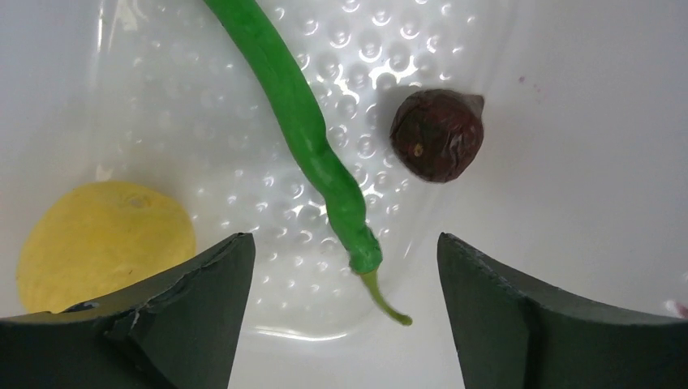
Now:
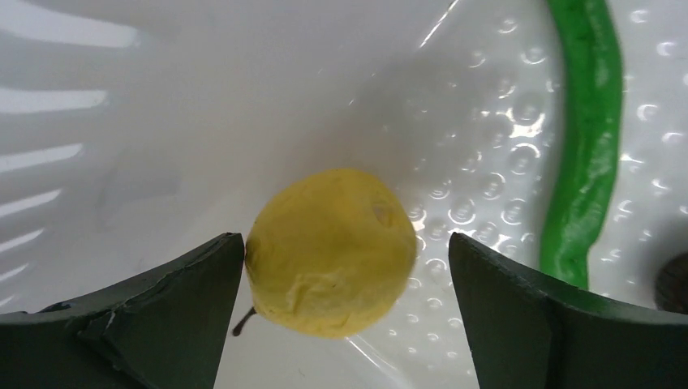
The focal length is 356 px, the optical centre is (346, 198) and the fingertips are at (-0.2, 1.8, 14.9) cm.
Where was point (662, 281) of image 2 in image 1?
[396, 142]
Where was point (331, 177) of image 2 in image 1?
[71, 196]
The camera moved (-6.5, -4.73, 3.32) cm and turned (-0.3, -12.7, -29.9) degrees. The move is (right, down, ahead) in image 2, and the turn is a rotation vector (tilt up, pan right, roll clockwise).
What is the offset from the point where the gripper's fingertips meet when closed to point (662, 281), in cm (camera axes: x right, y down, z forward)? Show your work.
Same point in image 1: (396, 142)
Lens distortion: small
Corrected for the turn = (396, 142) rotated by (0.3, 12.7, 29.9) degrees = (501, 192)
Disparity in x = 501 − 662 = -161 px
Pixels from centre = 501 − 346 = 155 px
Depth = (focal length × move right − pixels from centre × move ahead) / disparity = (356 × (-6.5) − 155 × 3.32) / (-161) = (-2314 − 514.6) / (-161) = -2828.6 / (-161) = 17.6 cm
Right of the camera ≈ 15.9 cm
Down from the camera ≈ 4.2 cm
From the fingertips = (right, down, depth) − fingertips = (15.9, 4.2, 17.6) − (-0.2, 1.8, 14.9) = (16.1, 2.4, 2.7) cm
Between the fingers? no
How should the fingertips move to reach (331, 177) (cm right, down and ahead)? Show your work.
Same point in image 1: (71, 196)
Lens distortion: small
Corrected for the turn = (71, 196) rotated by (0.3, 12.7, 29.9) degrees = (209, 93)
Disparity in x = 209 − 331 = -122 px
Pixels from centre = 209 − 346 = -137 px
Depth = (focal length × move right − pixels from centre × move ahead) / disparity = (356 × (-6.5) − (-137) × 3.32) / (-122) = (-2314 − (-454.84)) / (-122) = -1859.16 / (-122) = 15.2 cm
Right of the camera = (x − centre x) × depth / focal length = (331 − 346) × 15.2 / 356 = -0.6 cm
Down from the camera = (y − centre y) × depth / focal length = (177 − 198) × 15.2 / 356 = -0.9 cm
From the fingertips = (right, down, depth) − fingertips = (-0.6, -0.9, 15.2) − (-0.2, 1.8, 14.9) = (-0.4, -2.7, 0.3) cm
Between the fingers? no
